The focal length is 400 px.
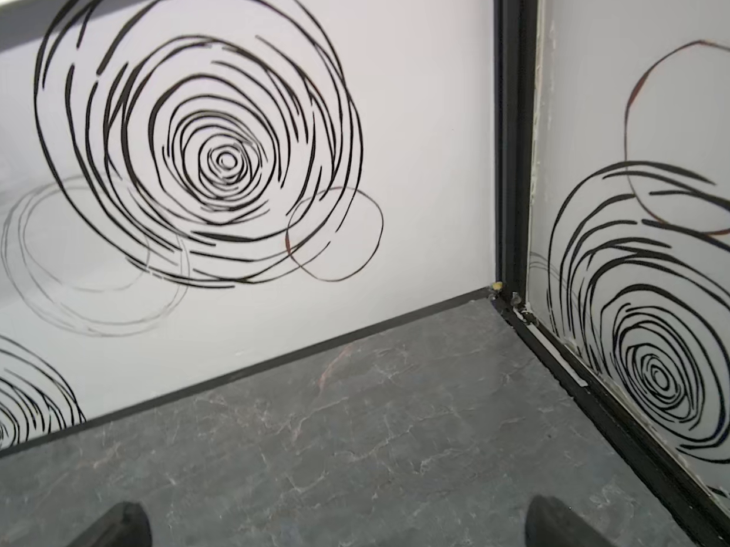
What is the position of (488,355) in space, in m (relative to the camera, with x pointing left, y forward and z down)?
(-0.134, 0.443, 0.086)

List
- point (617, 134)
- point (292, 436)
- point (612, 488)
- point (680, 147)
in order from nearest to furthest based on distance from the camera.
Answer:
point (680, 147) < point (612, 488) < point (617, 134) < point (292, 436)

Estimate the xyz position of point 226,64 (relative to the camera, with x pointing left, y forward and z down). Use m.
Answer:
(0.134, 0.379, -0.187)

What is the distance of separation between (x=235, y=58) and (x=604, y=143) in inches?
13.33

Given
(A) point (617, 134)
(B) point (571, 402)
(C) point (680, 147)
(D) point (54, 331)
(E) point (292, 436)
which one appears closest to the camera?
(C) point (680, 147)

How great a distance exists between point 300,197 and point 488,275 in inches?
10.96

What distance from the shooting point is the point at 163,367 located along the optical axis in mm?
514

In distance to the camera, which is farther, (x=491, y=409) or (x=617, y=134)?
(x=491, y=409)

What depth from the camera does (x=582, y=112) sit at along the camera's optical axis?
37.0 cm

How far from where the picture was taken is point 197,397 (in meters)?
0.481

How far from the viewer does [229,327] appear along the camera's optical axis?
1.669 feet

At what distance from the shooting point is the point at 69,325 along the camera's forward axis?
1.515ft

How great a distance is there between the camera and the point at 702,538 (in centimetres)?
28.4

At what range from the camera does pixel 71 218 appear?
1.345 feet

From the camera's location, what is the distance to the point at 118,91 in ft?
1.205

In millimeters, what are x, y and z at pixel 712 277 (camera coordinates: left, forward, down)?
(-239, 293, 4)

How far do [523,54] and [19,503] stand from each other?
0.698 m

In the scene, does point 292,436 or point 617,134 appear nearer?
point 617,134

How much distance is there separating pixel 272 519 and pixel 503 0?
49.7 centimetres

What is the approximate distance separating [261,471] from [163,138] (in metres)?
0.332

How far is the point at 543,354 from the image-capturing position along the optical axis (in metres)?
0.443

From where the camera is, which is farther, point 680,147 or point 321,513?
point 321,513

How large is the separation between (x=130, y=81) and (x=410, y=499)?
0.439m
